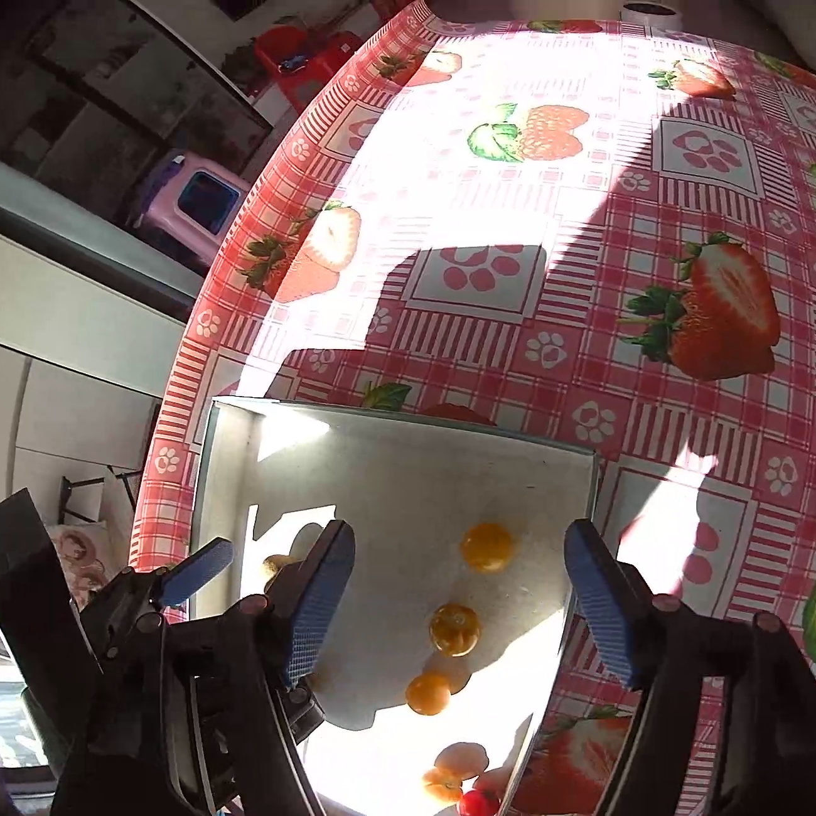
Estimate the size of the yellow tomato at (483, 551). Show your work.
Real size ~ 2.1 cm
Opposite edges: (472, 568), (502, 526)
Size in pixels = sqrt((502 - 472)**2 + (568 - 526)**2) = 52 px
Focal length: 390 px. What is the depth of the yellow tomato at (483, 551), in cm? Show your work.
Distance from the camera = focal length * real size / size in pixels = 390 * 2.1 / 52 = 15.8 cm
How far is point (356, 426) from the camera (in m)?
0.180
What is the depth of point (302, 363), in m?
0.224
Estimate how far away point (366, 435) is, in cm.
18.9
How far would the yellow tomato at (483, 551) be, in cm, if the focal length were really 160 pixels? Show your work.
Distance from the camera = focal length * real size / size in pixels = 160 * 2.1 / 52 = 6.5 cm
